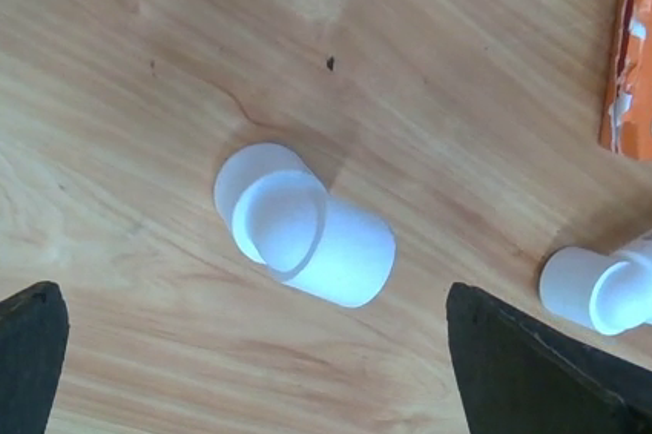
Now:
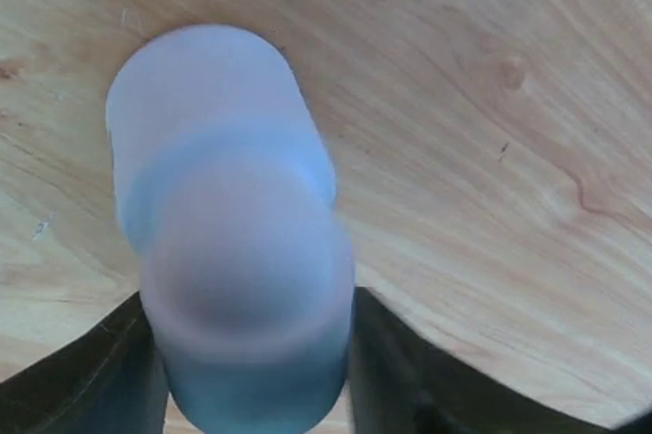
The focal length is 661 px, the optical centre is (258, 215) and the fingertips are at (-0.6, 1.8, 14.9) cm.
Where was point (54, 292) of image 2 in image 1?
out of view
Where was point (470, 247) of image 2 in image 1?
[167, 159]
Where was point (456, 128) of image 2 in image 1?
[103, 46]
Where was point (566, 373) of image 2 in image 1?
[342, 315]
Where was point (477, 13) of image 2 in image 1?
out of view
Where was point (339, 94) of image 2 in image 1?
[2, 19]
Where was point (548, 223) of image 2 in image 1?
[226, 135]
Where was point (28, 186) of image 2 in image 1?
out of view
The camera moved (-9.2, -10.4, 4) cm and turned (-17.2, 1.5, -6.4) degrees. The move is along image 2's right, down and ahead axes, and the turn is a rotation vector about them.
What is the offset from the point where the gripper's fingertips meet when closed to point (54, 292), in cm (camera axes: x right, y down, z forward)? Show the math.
Same point in image 1: out of view, so can't triangulate
Depth by eye ~ 15.7 cm
Right of the camera = (x - centre x) * depth / focal length = (54 - 258) * 15.7 / 661 = -4.8 cm
Down from the camera = (y - centre y) * depth / focal length = (292 - 215) * 15.7 / 661 = 1.8 cm
From the fingertips = (right, down, depth) - fingertips = (-4.8, 1.8, 15.7) - (-0.6, 1.8, 14.9) = (-4.2, 0.0, 0.8) cm
Between the fingers? maybe
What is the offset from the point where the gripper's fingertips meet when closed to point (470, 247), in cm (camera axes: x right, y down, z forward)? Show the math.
Same point in image 1: (167, 159)
Lens distortion: small
Without the rotation = (167, 159) rotated by (17.2, -1.5, 6.4) degrees = (161, -65)
Shift in y = -65 - 247 = -312 px
Pixels from centre = -65 - 215 = -280 px
Depth = (focal length * move down - pixels from centre * move ahead) / shift = (661 * (-10.4) - (-280) * 4) / (-312) = (-6874.4 - (-1120)) / (-312) = -5754.4 / (-312) = 18.4 cm
Right of the camera = (x - centre x) * depth / focal length = (470 - 258) * 18.4 / 661 = 5.9 cm
Down from the camera = (y - centre y) * depth / focal length = (247 - 215) * 18.4 / 661 = 0.9 cm
From the fingertips = (right, down, depth) - fingertips = (5.9, 0.9, 18.4) - (-0.6, 1.8, 14.9) = (6.5, -0.9, 3.5) cm
Between the fingers? no
